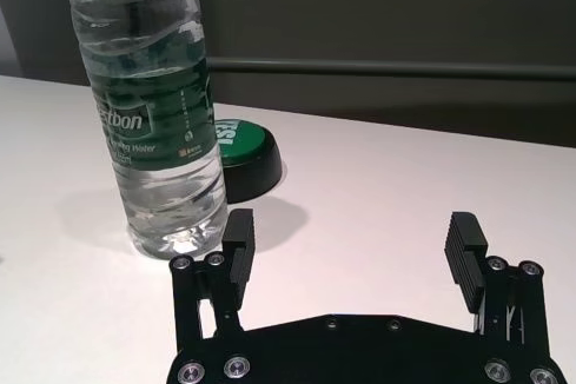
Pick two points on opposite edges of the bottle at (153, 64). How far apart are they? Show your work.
Physical size ~ 5.8 cm
Edge pixels: (87, 75), (206, 56)
Size in the image = sqrt((206 - 87)**2 + (75 - 56)**2) = 121 px
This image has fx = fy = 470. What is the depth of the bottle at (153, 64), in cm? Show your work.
Depth = focal length * physical size / size in the image = 470 * 5.8 / 121 = 22.5 cm
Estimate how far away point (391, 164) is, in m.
0.38
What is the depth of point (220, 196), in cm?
28.7
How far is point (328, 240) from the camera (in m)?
0.30
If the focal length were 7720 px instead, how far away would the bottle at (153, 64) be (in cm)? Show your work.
Depth = focal length * physical size / size in the image = 7720 * 5.8 / 121 = 370.0 cm
